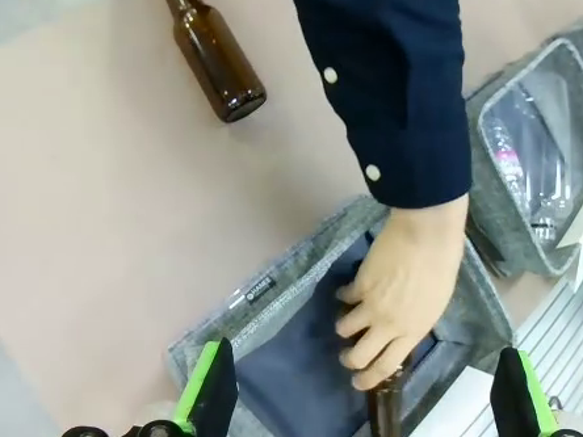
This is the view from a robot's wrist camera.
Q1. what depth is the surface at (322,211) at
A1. 20.0 inches

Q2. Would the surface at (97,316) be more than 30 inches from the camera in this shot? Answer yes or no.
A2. no

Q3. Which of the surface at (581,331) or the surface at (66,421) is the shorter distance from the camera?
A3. the surface at (66,421)

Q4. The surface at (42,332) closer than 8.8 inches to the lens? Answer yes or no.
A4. no

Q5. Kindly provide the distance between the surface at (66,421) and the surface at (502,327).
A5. 17.8 inches

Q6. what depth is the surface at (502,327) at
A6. 18.3 inches

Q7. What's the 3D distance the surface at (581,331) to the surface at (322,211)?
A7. 26.0 inches

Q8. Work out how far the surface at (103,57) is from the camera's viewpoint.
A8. 17.9 inches

